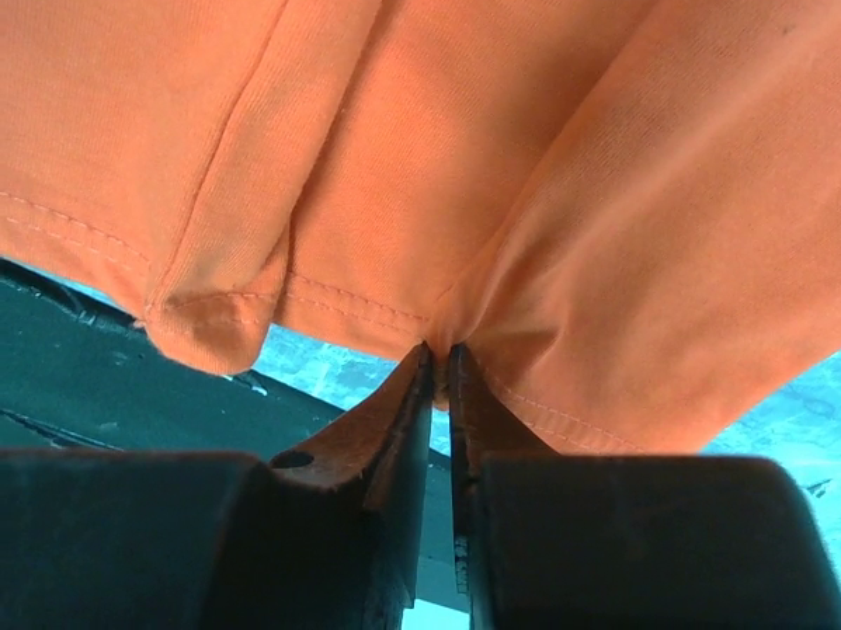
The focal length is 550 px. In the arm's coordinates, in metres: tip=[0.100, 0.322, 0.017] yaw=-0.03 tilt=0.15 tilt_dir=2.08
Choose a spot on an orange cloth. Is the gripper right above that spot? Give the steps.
Orange cloth: at (604, 170)
Spot straight below the gripper: (440, 358)
Error right in the picture ≈ 0.033 m
Error up in the picture ≈ 0.062 m
Picture right, in the arm's axes = (cos(yaw), sin(yaw)) = (cos(-0.03), sin(-0.03)) = (1.000, -0.030)
Picture up, in the arm's axes = (-sin(yaw), cos(yaw)) = (0.030, 1.000)
Move = error right × picture right + error up × picture up = 0.033 × (1.000, -0.030) + 0.062 × (0.030, 1.000) = (0.035, 0.061) m
Goal = tip + move = (0.100, 0.322) + (0.035, 0.061) = (0.135, 0.383) m
Distance to move = √(0.035² + 0.061²) = 0.070 m
Lined up (within 0.02 m)? 0.070 ≥ 0.02, so no
